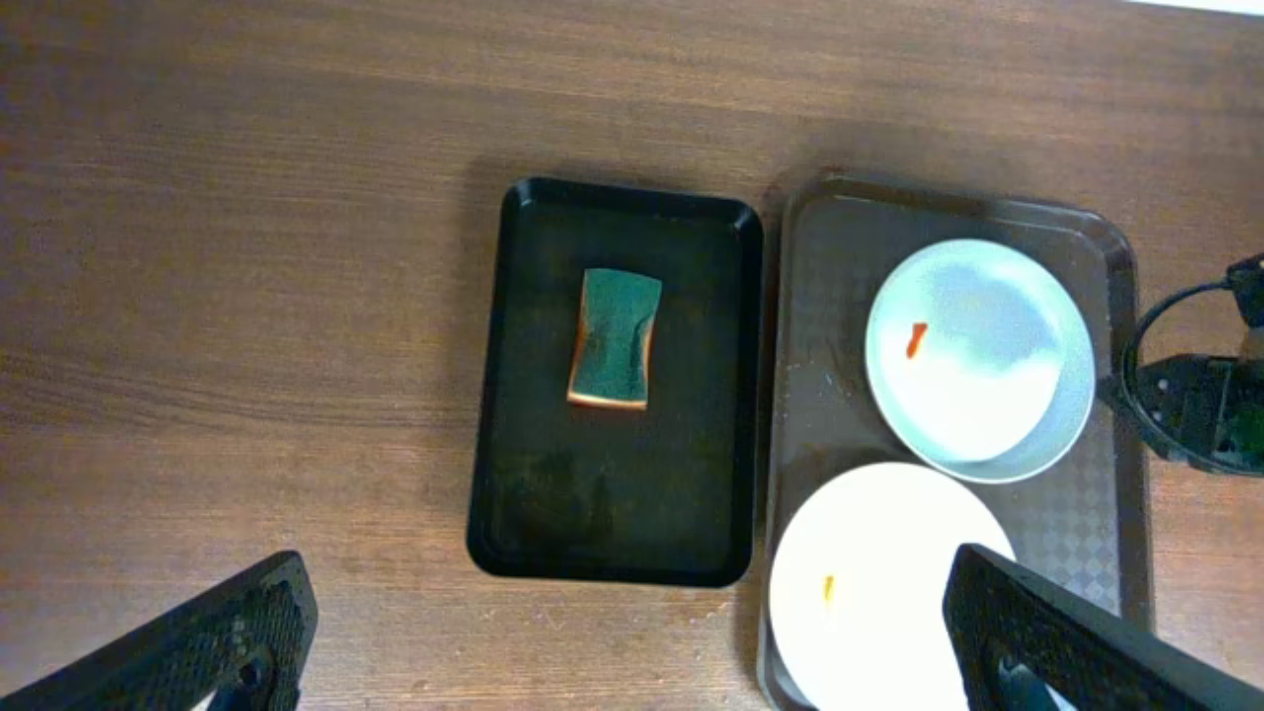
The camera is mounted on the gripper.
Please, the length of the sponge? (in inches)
My estimate is 3.9 in.
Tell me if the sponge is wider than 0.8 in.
Yep.
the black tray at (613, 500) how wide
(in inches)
My estimate is 8.2 in.
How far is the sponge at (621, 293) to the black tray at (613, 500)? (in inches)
I get 5.8 in.
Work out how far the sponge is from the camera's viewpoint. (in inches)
Estimated at 18.1 in.
